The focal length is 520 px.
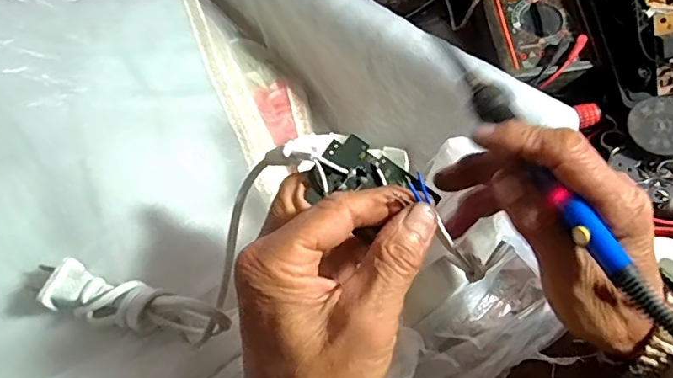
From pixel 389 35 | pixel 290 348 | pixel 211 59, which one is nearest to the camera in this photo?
pixel 290 348

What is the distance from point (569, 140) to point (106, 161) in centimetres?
29.7

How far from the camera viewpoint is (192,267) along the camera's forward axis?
13.22 inches

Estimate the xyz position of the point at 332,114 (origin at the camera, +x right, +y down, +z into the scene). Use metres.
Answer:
(-0.001, -0.066, 0.469)

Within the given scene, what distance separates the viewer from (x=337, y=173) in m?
0.269

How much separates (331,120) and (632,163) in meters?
0.267

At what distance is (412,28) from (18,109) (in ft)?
0.914

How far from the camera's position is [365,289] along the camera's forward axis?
22.7 cm

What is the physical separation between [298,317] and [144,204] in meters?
0.178

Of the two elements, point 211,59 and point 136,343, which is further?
point 211,59

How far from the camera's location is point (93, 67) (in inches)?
17.24

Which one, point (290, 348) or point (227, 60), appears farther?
point (227, 60)

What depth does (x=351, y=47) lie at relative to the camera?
1.397 ft

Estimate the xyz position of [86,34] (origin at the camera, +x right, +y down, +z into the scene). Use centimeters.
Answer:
(-19.6, -12.6, 45.8)

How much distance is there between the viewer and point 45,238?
1.137ft

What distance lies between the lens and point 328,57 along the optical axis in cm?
44.7

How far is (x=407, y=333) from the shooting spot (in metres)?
0.323

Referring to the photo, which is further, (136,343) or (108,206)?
(108,206)

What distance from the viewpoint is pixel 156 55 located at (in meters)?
0.465

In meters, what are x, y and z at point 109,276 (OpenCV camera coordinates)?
(-0.124, 0.048, 0.326)

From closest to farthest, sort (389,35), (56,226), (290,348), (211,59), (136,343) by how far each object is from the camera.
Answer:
(290,348)
(136,343)
(56,226)
(389,35)
(211,59)

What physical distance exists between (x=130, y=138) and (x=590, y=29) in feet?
1.375

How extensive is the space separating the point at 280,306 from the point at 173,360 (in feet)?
0.348
